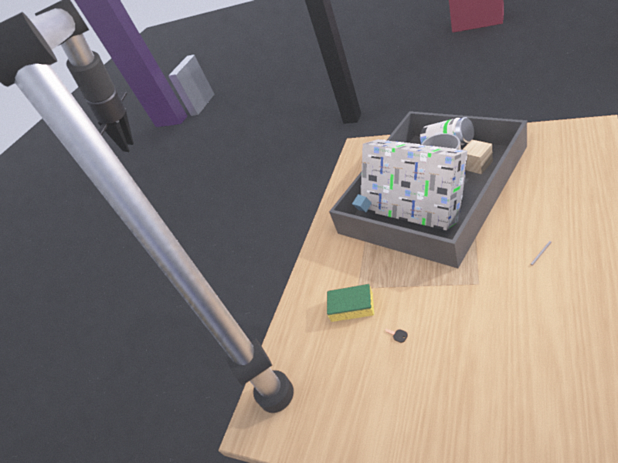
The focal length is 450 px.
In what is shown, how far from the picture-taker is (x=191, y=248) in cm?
243.7

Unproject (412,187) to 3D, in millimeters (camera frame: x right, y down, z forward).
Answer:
(220, -93, 959)

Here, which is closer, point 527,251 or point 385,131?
point 527,251

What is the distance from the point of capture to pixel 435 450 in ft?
2.251

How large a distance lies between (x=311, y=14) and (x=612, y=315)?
2124 mm

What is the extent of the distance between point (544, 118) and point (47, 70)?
2.338m

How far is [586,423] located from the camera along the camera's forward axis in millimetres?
647

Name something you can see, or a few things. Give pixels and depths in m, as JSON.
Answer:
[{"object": "block", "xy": [478, 156], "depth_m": 1.032}, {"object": "sponge", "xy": [350, 302], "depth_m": 0.890}, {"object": "key", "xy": [398, 335], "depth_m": 0.837}]

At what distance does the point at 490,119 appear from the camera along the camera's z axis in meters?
1.078

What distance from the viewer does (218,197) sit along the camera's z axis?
2699mm

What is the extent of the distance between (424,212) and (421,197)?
32 millimetres

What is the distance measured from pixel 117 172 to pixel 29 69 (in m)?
0.135

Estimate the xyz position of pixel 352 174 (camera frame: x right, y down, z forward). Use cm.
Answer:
(11.9, -15.4, 122.4)

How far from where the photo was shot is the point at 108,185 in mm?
536

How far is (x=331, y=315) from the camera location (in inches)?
35.14

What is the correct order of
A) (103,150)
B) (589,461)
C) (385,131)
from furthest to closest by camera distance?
(385,131) > (589,461) > (103,150)

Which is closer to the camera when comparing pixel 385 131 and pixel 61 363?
pixel 61 363

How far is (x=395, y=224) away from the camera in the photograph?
1038 millimetres
